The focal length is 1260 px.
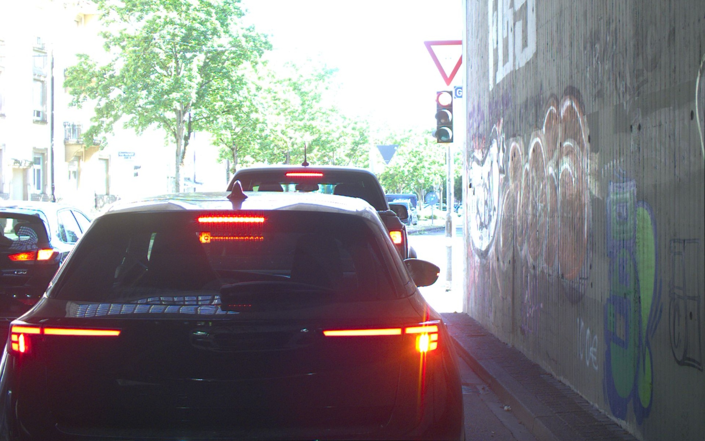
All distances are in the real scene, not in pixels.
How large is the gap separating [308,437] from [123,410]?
647 millimetres

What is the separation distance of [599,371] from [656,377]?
1.47 metres

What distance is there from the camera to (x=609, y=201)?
8330mm

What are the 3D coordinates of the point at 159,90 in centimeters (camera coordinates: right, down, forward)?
(-819, -534, 5391)

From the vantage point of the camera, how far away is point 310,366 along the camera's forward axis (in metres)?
4.30

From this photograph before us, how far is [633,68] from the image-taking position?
301 inches

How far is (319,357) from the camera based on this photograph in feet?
14.4

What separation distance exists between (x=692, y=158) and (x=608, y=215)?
195 centimetres

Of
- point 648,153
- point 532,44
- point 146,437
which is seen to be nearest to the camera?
point 146,437

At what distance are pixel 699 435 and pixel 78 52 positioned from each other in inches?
2297

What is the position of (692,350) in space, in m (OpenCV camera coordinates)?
(1.73, 0.67, 6.36)

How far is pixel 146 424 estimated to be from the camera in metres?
4.38

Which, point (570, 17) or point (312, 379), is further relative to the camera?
point (570, 17)

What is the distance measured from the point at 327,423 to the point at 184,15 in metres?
50.1

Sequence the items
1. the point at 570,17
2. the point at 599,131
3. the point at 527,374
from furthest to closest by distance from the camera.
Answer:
the point at 527,374 → the point at 570,17 → the point at 599,131

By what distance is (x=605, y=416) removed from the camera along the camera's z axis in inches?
330

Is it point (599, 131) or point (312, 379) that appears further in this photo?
point (599, 131)

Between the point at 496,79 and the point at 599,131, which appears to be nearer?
the point at 599,131

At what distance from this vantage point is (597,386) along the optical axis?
28.4 feet

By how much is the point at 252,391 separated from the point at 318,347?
0.90ft

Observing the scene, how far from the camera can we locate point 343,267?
470 cm

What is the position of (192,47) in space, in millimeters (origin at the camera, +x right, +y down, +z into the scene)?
(-7063, -7488, 56474)

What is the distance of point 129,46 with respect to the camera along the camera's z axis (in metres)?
60.2
